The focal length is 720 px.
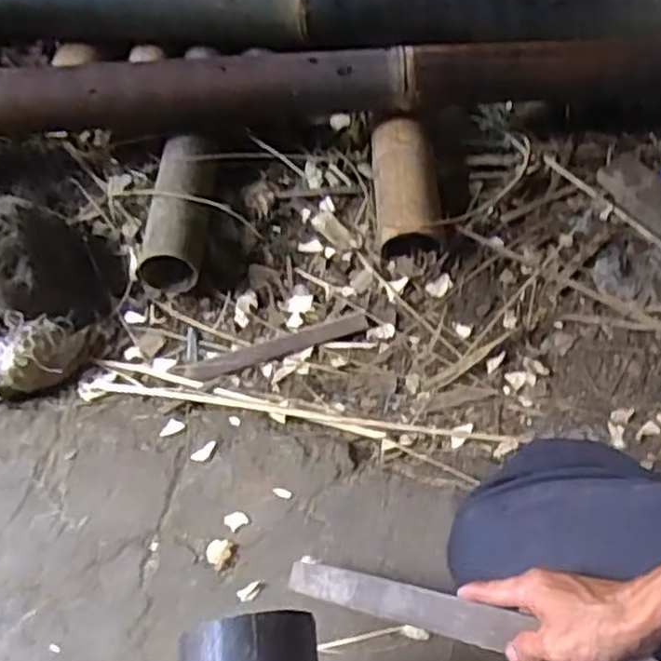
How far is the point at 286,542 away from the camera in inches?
25.96

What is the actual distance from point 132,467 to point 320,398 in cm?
19.1

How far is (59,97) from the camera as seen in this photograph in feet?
2.748

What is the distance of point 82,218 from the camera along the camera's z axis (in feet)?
2.943

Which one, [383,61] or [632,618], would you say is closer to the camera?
[632,618]

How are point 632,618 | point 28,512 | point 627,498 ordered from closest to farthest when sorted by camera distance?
point 632,618, point 627,498, point 28,512

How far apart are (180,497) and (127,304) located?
25.6 centimetres

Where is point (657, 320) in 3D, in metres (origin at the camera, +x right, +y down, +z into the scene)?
(0.366, -0.011, 0.758)

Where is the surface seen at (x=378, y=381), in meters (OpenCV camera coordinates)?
(0.055, 0.055, 0.770)

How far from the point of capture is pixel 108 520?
69.5 cm

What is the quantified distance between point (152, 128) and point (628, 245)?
0.579 metres

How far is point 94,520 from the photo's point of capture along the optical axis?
2.288 ft

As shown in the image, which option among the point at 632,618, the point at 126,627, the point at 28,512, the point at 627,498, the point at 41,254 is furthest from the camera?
the point at 41,254

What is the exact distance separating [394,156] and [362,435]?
0.335m

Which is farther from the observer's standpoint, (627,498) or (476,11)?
(476,11)

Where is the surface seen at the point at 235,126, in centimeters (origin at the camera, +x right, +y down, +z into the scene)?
(-10.5, -23.8, 87.0)

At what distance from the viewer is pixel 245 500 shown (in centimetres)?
68.6

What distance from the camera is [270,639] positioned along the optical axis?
18.06 inches

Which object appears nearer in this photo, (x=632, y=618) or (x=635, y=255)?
(x=632, y=618)

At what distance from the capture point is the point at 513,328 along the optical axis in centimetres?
78.6

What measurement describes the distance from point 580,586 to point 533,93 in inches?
26.36

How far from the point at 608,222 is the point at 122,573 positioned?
2.160ft

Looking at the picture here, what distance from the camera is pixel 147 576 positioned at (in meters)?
0.660
